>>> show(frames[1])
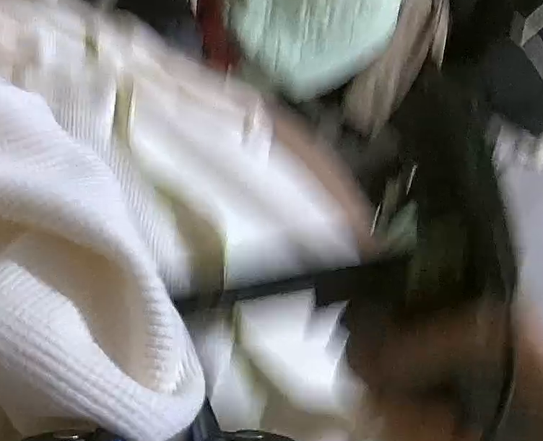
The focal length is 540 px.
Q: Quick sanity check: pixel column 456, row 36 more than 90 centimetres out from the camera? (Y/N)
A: Y
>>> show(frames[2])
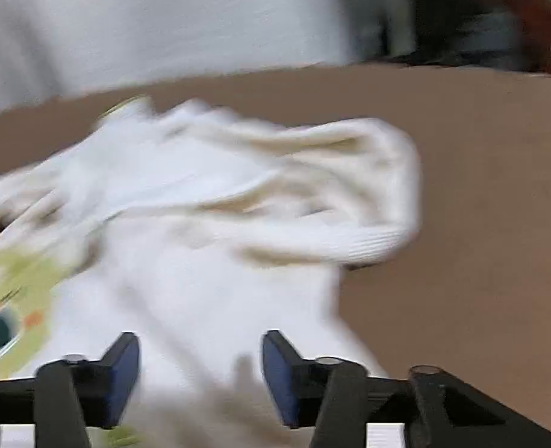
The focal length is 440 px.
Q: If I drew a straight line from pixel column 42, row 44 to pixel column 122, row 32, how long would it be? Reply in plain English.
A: About 15.1 centimetres.
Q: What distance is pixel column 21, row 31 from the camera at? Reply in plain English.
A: About 67.1 centimetres from the camera.
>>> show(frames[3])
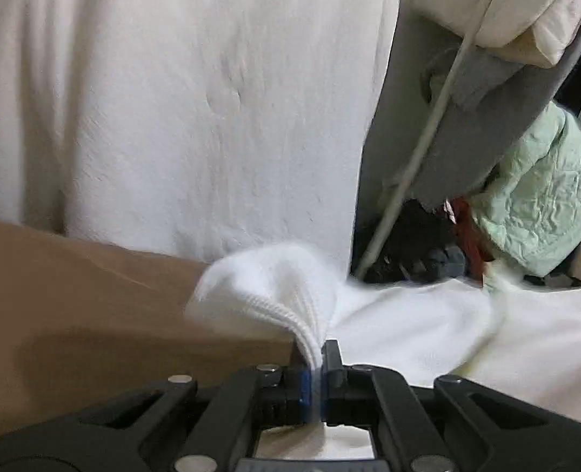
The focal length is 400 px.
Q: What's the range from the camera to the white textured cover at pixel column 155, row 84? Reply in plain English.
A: Maybe 48.1 centimetres.
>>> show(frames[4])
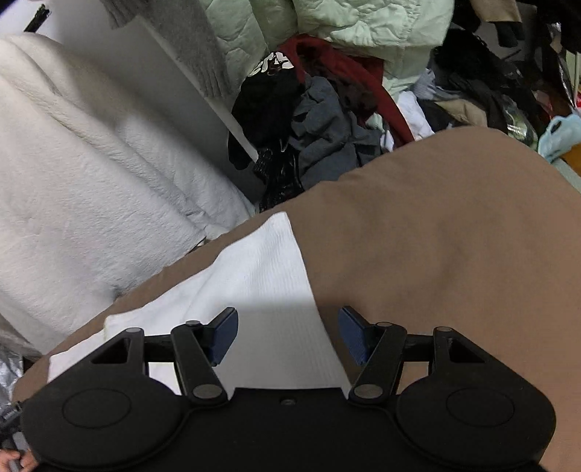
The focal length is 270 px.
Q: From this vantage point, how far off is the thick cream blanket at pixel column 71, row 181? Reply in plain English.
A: 34.6 centimetres or so.
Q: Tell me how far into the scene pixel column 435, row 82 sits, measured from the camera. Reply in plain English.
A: Close to 59.2 centimetres.
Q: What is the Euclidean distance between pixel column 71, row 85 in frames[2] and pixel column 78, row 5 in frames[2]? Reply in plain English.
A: The distance is about 14.6 centimetres.
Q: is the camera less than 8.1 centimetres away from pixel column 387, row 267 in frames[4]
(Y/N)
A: N
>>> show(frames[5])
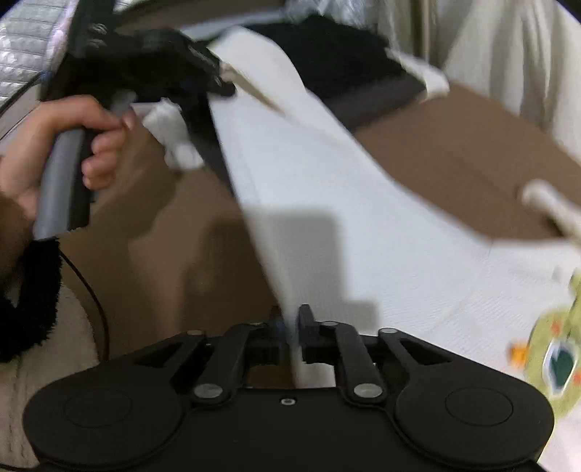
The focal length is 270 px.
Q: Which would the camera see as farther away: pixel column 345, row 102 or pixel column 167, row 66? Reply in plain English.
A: Looks like pixel column 345, row 102.
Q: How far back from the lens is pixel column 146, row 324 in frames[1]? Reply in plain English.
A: Pixel column 146, row 324 in frames[1] sits about 12.0 centimetres away.
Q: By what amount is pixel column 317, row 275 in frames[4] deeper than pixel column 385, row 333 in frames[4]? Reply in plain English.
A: It's 10.2 centimetres farther away.
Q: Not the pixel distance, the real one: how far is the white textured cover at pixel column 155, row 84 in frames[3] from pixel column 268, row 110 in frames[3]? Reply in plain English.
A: roughly 16.3 centimetres
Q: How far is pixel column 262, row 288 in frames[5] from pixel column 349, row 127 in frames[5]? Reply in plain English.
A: Estimated: 20.9 centimetres.
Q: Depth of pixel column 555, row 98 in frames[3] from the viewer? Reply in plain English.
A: Close to 82.0 centimetres.
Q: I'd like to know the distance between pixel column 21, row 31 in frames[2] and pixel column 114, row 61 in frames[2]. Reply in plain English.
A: Best guess: 20.2 centimetres.
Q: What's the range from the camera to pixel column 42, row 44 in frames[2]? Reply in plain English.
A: That's 66.4 centimetres.
